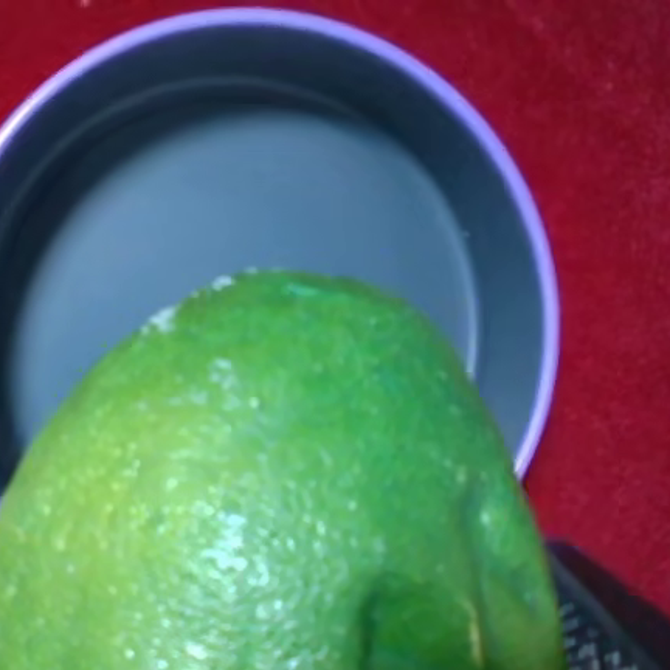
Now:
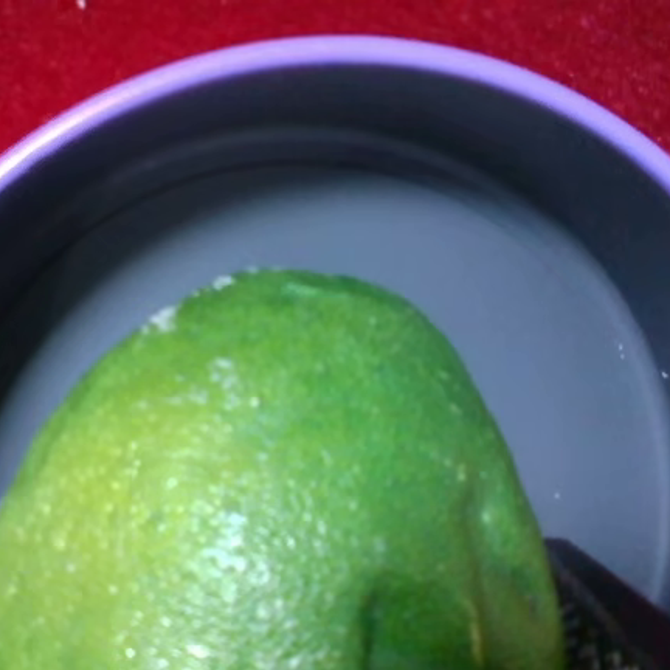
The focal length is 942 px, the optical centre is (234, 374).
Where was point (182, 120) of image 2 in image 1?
[147, 69]
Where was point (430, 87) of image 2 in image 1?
[298, 45]
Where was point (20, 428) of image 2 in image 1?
[48, 280]
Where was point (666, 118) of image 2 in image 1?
[464, 72]
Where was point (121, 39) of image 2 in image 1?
[105, 27]
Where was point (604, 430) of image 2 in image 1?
[433, 278]
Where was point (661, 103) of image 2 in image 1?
[460, 62]
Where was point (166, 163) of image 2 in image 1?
[137, 104]
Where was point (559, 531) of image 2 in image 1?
hidden
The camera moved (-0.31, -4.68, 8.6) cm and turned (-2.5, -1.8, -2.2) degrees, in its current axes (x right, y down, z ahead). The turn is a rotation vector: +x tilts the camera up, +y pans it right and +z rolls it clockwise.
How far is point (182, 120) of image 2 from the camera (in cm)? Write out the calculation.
Same point in image 1: (147, 69)
Lens distortion: small
Without the rotation = (147, 69) rotated by (2.5, 1.8, 2.2) degrees = (188, 21)
Shift in y = 21 - 120 = -99 px
Pixels from centre = 21 - 374 = -353 px
Depth = (focal length * move down - pixels from centre * move ahead) / shift = (942 * (-4.68) - (-353) * 8.6) / (-99) = (-4408.56 - (-3035.8)) / (-99) = -1372.76 / (-99) = 13.9 cm
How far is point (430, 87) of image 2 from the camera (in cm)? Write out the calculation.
Same point in image 1: (298, 45)
Lens distortion: small
Without the rotation = (298, 45) rotated by (2.5, 1.8, 2.2) degrees = (343, 0)
Shift in x = 343 - 430 = -87 px
Pixels from centre = 343 - 234 = 109 px
Depth = (focal length * move right - pixels from centre * move ahead) / shift = (942 * (-0.31) - 109 * 8.6) / (-87) = (-292.02 - 937.4) / (-87) = -1229.42 / (-87) = 14.1 cm
